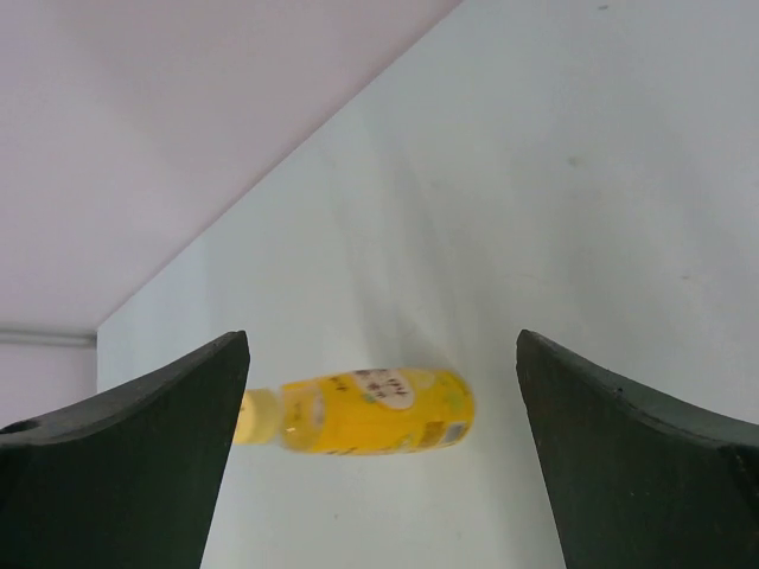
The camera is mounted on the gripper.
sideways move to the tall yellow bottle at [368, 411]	left 0.4 in
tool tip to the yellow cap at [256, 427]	5.4 in
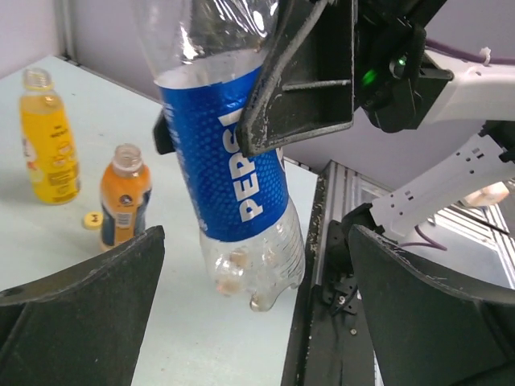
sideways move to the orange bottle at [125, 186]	left 5.9 in
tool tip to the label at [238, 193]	0.9 in
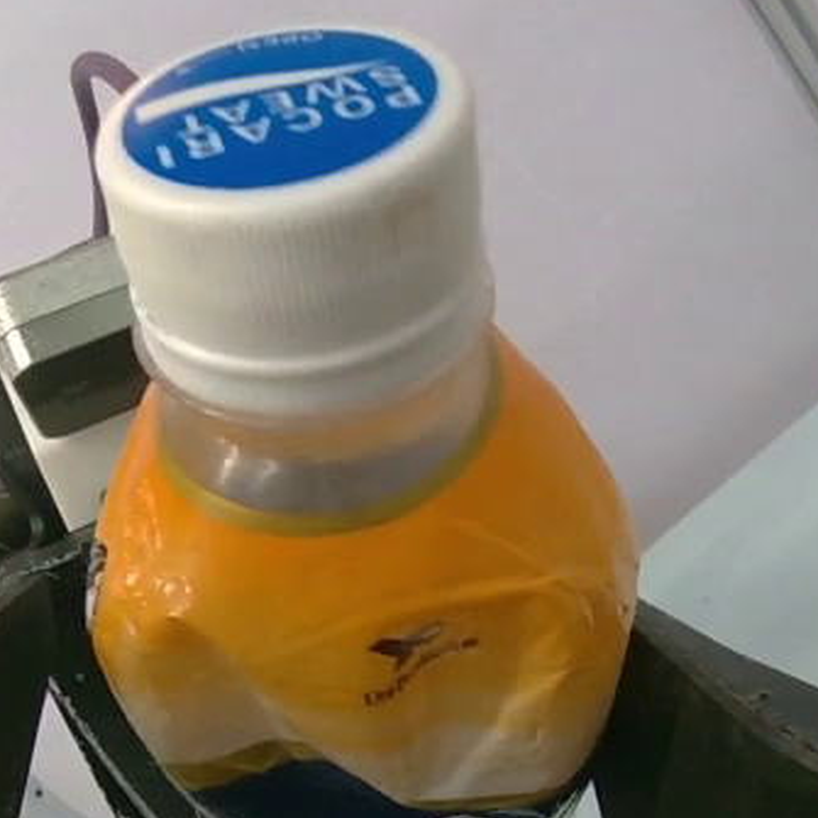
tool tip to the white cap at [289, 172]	3.6 in
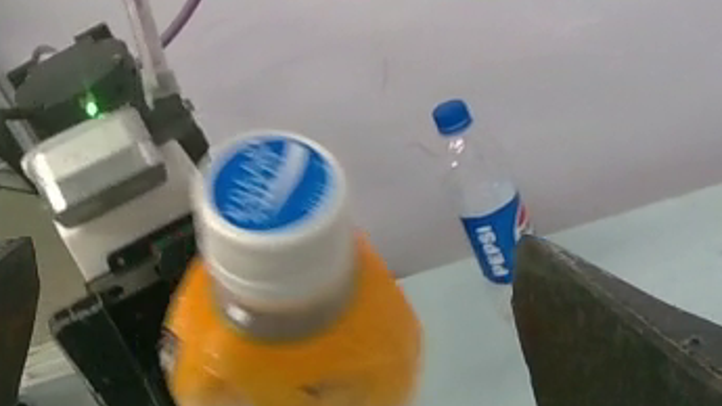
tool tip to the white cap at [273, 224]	0.5 in
